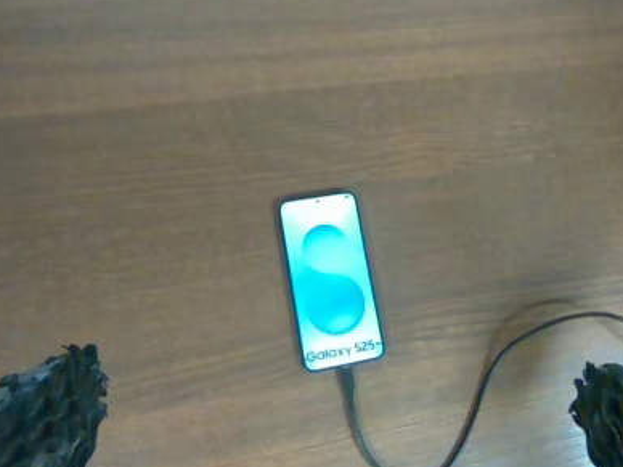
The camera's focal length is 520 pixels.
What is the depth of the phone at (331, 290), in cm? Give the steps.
Real span: about 15.7 cm
Edge pixels: (315, 196), (344, 364)
Span in pixels = sqrt((344 - 315)^2 + (364 - 196)^2) = 170 px
Depth = focal length * real span / span in pixels = 520 * 15.7 / 170 = 48.0 cm
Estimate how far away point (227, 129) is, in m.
0.51
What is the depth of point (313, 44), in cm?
54.7
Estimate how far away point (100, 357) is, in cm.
44.7
